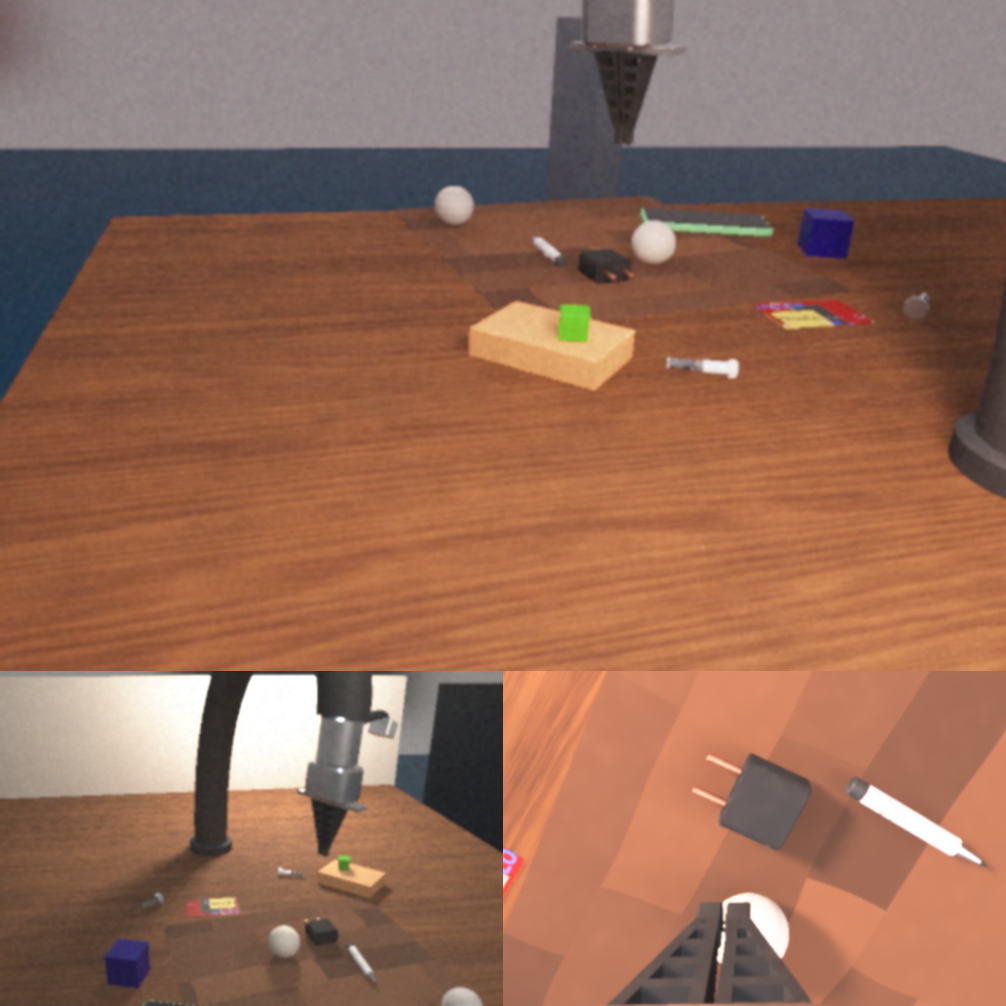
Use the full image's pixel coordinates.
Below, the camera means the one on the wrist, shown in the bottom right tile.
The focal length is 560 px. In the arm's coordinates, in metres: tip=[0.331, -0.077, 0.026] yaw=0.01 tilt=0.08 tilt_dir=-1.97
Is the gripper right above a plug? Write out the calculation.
Plug: at (760, 800)
Going straight down, the gripper lands at: (741, 799)
Error right in the picture ≈ 0.009 m
Error up in the picture ≈ 0.000 m
Picture right, in the arm's axes = (cos(yaw), sin(yaw)) = (cos(0.01), sin(0.01)) = (1.000, 0.010)
Picture up, in the arm's axes = (-sin(yaw), cos(yaw)) = (-0.010, 1.000)
Move = error right * picture right + error up * picture up = 0.009 * (1.000, 0.010) + 0.000 * (-0.010, 1.000) = (0.009, 0.000) m
New position = tip + move = (0.331, -0.077) + (0.009, 0.000) = (0.340, -0.077) m
Length of the move = sqrt(0.009^2 + 0.000^2) = 0.009 m
Lined up (within 0.02 m)? 0.009 < 0.02, so yes
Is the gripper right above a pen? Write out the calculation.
Pen: at (910, 819)
Going straight down, the gripper lands at: (741, 799)
Error right in the picture ≈ 0.086 m
Error up in the picture ≈ -0.015 m
Picture right, in the arm's axes = (cos(yaw), sin(yaw)) = (cos(0.01), sin(0.01)) = (1.000, 0.010)
Picture up, in the arm's axes = (-sin(yaw), cos(yaw)) = (-0.010, 1.000)
Move = error right * picture right + error up * picture up = 0.086 * (1.000, 0.010) + (-0.015) * (-0.010, 1.000) = (0.086, -0.014) m
New position = tip + move = (0.331, -0.077) + (0.086, -0.014) = (0.417, -0.091) m
Length of the move = sqrt(0.086^2 + (-0.014)^2) = 0.087 m
Lined up (within 0.02 m)? 0.087 >= 0.02, so no
